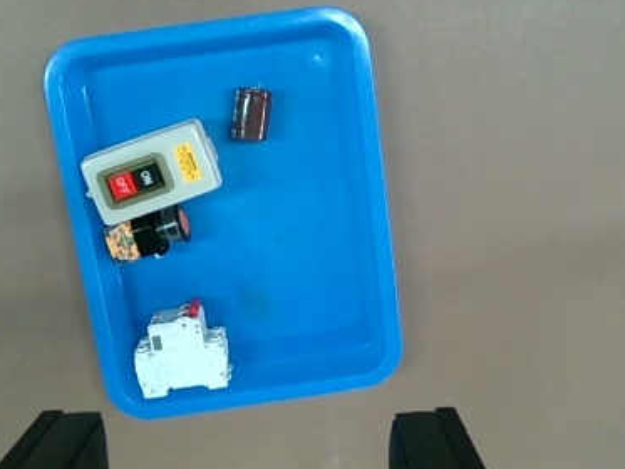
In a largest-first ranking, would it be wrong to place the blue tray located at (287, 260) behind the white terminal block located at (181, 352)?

Yes.

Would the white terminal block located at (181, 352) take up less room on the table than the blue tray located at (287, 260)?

Yes.

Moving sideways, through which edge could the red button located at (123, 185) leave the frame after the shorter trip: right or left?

Left.

